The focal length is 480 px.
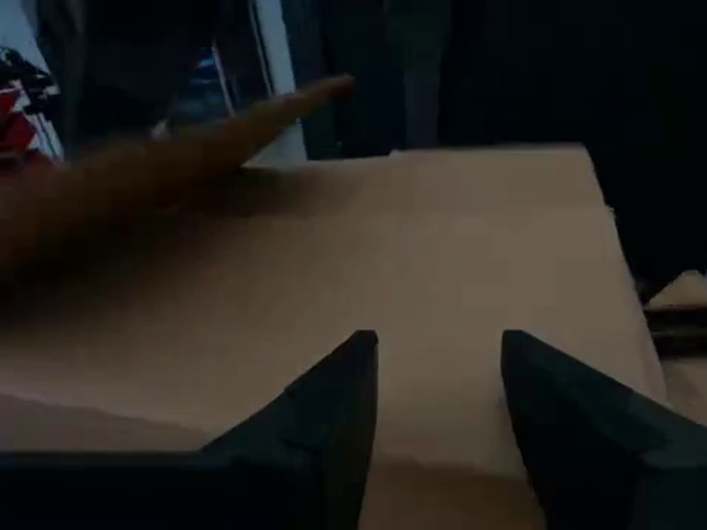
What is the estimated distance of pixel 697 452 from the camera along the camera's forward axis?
0.175ft

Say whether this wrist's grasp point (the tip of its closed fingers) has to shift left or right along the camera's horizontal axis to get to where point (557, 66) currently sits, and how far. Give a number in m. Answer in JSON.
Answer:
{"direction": "right", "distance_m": 0.272}

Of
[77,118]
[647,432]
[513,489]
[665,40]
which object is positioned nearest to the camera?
[647,432]

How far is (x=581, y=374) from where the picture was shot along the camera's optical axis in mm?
77

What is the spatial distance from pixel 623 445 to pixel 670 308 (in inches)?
24.14

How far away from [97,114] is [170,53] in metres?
0.04

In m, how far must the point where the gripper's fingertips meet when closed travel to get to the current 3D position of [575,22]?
0.69

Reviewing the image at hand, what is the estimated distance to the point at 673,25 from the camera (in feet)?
1.99

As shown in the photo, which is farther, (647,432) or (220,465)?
(647,432)

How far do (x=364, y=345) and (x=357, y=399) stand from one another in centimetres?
2.0

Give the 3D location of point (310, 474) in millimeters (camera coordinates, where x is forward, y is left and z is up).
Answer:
(53, 5, -23)

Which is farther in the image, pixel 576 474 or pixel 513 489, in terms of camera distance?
pixel 513 489

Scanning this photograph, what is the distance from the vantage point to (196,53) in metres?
0.20

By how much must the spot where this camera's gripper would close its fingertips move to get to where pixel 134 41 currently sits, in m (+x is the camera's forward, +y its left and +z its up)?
(0.076, 0.100, 0.103)

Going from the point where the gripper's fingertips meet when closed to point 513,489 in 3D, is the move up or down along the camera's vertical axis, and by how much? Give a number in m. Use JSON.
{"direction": "down", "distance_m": 0.025}

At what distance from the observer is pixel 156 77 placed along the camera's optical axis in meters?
0.19

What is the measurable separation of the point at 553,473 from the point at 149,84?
0.627 ft

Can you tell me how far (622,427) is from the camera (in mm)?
61

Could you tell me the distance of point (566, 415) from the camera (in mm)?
72

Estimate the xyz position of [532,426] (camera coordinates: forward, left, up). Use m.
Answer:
(0.086, -0.033, -0.030)

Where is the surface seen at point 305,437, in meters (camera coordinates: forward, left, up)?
(0.060, 0.006, -0.022)

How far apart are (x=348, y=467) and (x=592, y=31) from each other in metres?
0.74

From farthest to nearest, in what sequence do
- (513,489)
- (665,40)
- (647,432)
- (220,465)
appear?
(665,40)
(513,489)
(647,432)
(220,465)

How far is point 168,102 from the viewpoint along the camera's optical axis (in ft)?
0.65

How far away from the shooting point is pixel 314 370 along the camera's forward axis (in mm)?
83

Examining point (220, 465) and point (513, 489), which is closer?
point (220, 465)
